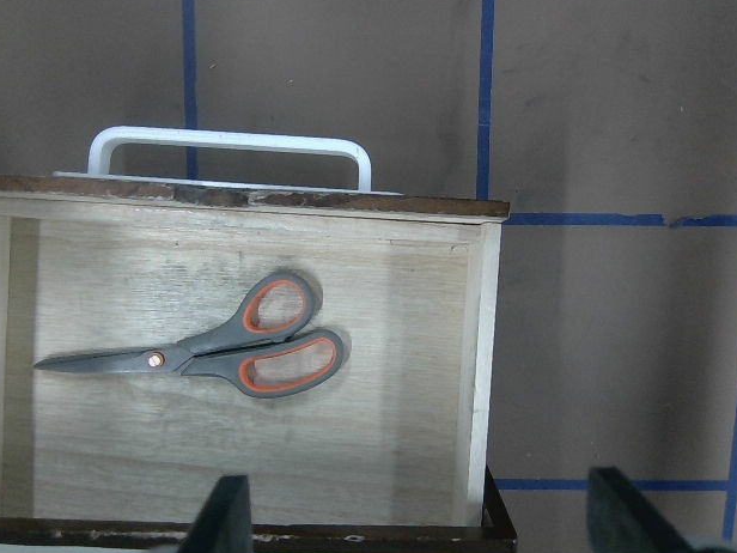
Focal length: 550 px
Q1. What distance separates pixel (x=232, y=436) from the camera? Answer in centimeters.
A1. 37.6 cm

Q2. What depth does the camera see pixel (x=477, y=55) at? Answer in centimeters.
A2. 45.7 cm

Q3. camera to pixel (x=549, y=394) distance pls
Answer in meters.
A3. 0.493 m

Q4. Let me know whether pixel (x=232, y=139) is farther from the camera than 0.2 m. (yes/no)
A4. yes

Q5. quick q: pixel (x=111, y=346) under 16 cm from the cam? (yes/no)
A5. no

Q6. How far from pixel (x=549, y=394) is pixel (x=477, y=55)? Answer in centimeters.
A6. 30.0 cm

